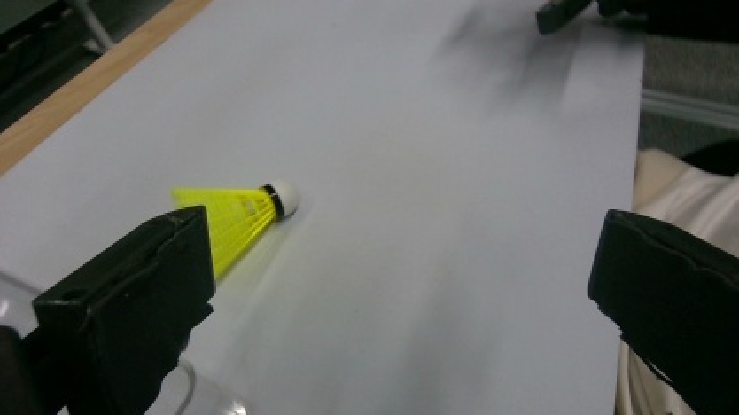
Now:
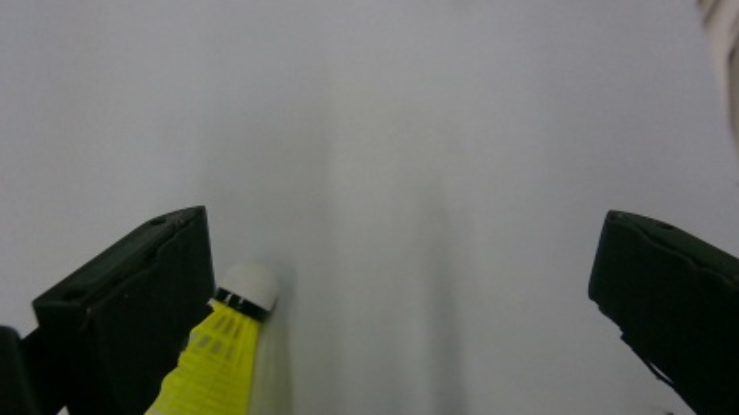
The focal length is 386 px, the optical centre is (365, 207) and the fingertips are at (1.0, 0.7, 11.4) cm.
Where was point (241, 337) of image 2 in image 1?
[264, 216]
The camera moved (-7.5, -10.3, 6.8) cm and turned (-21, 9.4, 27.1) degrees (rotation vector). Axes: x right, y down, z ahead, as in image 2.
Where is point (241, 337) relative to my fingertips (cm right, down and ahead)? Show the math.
Same point in image 1: (264, 216)
Lens distortion: small
With the camera's turn undone = (264, 216) rotated by (21, -9.4, -27.1) degrees = (171, 138)
Parallax in y = 138 - 337 = -199 px
Pixels from centre = 138 - 207 = -69 px
Depth = (focal length * move down - pixels from centre * move ahead) / parallax = (386 * (-10.3) - (-69) * 6.8) / (-199) = (-3975.8 - (-469.2)) / (-199) = -3506.6 / (-199) = 17.6 cm
Right of the camera = (x - centre x) * depth / focal length = (241 - 365) * 17.6 / 386 = -5.7 cm
Down from the camera = (y - centre y) * depth / focal length = (337 - 207) * 17.6 / 386 = 5.9 cm
Offset = (right, down, depth) - fingertips = (-5.7, 5.9, 17.6) - (1.0, 0.7, 11.4) = (-6.7, 5.2, 6.2) cm
Is that point where the fingertips would close? no
